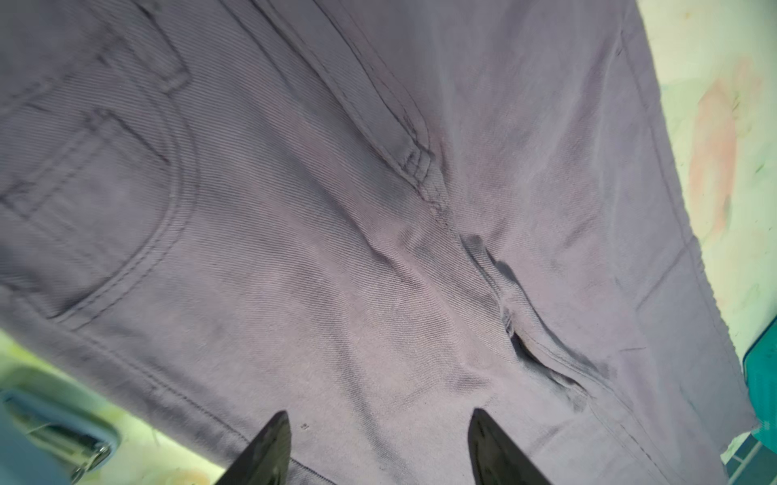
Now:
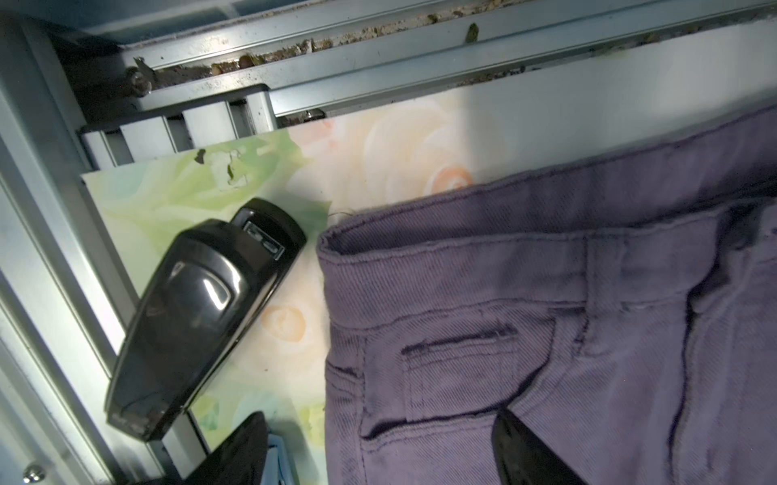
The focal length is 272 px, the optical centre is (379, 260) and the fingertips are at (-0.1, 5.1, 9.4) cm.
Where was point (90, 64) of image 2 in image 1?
out of view
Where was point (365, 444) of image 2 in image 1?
[66, 322]
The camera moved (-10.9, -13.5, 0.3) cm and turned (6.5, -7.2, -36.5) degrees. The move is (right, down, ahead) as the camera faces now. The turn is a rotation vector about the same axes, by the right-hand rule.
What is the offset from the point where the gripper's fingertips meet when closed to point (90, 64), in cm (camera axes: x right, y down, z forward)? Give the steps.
In image 1: out of view, so can't triangulate
Depth: about 13.3 cm
Right of the camera: about -14.1 cm
Down from the camera: about -9.1 cm
From the fingertips = (right, down, depth) - fingertips = (-14.1, -9.1, 13.3) - (-0.1, 5.1, 9.4) = (-14.0, -14.2, 3.9) cm
Would closing now pinch that exact spot? no
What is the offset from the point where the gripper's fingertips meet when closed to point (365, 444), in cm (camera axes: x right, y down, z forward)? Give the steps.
In image 1: (66, 322)
Lens distortion: small
With the camera's turn undone = (66, 322) rotated by (-6.5, 7.2, 36.5) degrees = (148, 178)
Parallax in y = 178 - 444 = -266 px
Pixels from centre = 178 - 260 = -82 px
Depth = (focal length * move down - pixels from centre * move ahead) / parallax = (272 * (-13.5) - (-82) * 0.3) / (-266) = (-3672 - (-24.6)) / (-266) = -3647.4 / (-266) = 13.7 cm
Right of the camera: about -0.7 cm
Down from the camera: about 8.6 cm
From the fingertips = (right, down, depth) - fingertips = (-0.7, 8.6, 13.7) - (-0.1, 5.1, 9.4) = (-0.6, 3.5, 4.3) cm
Would closing now pinch that exact spot? no
